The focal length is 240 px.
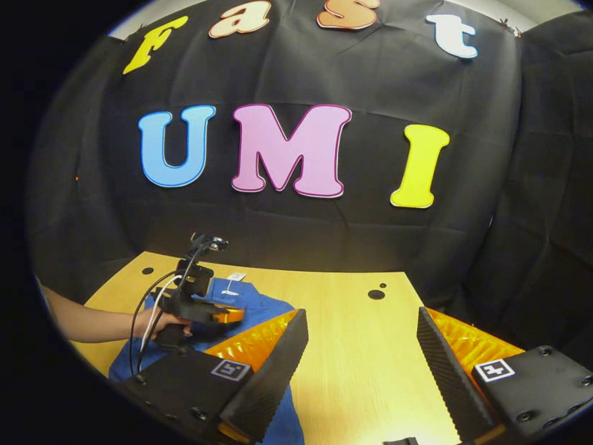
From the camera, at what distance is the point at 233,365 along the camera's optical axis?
7.7cm

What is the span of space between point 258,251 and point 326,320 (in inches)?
14.70

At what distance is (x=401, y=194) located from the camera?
68.0 centimetres

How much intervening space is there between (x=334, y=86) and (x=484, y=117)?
0.554 metres

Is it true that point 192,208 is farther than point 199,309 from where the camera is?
Yes

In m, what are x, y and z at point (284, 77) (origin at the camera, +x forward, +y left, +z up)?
(0.578, 0.072, 0.502)

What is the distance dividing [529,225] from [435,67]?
28.24 inches

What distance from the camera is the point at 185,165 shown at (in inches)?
28.05

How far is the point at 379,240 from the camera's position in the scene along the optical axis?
2.479 ft

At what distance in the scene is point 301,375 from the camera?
393 millimetres

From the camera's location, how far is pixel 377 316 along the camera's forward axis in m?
0.574

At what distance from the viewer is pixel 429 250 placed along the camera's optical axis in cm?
75.4

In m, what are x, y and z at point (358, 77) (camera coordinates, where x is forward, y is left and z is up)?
(0.554, -0.156, 0.506)

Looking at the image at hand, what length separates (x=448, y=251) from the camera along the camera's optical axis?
74.7 cm

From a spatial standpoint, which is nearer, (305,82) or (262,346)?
(262,346)

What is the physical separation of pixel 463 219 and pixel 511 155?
1.232 ft

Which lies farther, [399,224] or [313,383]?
[399,224]

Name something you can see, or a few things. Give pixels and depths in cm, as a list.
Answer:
- garment (256,302): 64.1 cm
